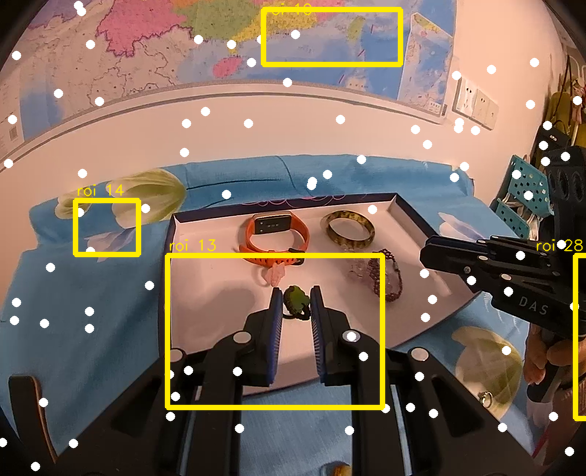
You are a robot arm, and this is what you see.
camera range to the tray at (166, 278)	16.5 centimeters
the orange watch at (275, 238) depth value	24.4 centimeters
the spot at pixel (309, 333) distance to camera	17.0 centimeters
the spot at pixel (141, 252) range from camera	20.5 centimeters
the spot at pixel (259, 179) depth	30.5 centimeters
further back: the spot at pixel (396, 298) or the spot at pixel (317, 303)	the spot at pixel (396, 298)
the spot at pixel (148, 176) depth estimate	25.4 centimeters
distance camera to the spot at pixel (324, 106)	28.9 centimeters
